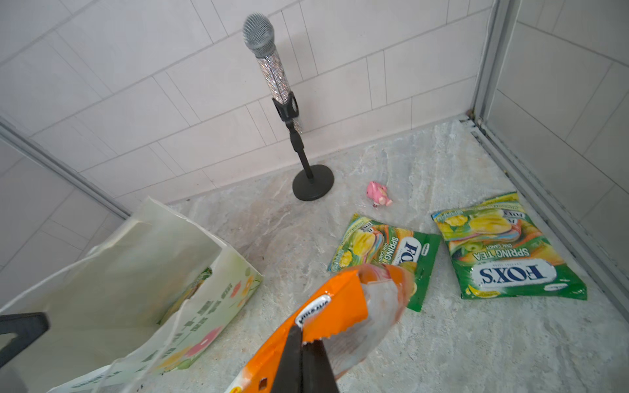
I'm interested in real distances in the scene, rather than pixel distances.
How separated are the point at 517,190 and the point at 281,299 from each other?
0.482 meters

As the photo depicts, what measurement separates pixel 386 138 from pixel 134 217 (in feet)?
1.869

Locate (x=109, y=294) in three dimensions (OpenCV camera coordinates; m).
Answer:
(-0.272, 0.108, 0.309)

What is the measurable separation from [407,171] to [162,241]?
1.635 feet

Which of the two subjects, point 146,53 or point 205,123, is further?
point 205,123

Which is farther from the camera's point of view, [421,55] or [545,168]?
[421,55]

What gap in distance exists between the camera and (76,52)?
0.482m

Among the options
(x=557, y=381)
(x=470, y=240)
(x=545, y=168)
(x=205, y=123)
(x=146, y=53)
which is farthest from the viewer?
(x=205, y=123)

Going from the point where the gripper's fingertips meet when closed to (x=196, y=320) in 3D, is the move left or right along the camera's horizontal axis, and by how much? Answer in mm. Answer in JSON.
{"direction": "left", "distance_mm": 124}

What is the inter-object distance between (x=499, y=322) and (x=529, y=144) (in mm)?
353

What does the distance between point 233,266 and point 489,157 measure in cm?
53.9

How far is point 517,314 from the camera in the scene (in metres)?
0.304

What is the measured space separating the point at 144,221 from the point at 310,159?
0.466m

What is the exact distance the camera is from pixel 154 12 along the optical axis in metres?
0.433

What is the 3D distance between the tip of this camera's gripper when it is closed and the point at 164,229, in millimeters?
285

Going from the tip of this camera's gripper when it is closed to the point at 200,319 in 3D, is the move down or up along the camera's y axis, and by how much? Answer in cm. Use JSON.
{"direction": "down", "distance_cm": 7.1}

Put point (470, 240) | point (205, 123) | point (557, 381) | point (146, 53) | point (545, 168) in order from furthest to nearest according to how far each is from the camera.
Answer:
point (205, 123), point (146, 53), point (545, 168), point (470, 240), point (557, 381)

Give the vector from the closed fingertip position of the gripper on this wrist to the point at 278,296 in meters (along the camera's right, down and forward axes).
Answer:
(-0.048, 0.107, 0.340)

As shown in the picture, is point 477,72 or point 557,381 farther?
point 477,72

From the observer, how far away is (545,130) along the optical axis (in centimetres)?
40.3

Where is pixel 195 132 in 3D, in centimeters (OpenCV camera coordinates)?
(-30.3, -20.7, 61.9)

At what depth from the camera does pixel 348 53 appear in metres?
0.481

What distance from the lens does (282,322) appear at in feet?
1.325

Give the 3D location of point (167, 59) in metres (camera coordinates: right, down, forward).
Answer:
(-0.301, -0.317, 0.489)

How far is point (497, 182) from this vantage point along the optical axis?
421mm

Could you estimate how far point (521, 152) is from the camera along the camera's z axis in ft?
1.533

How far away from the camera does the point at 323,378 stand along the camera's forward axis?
0.062 m
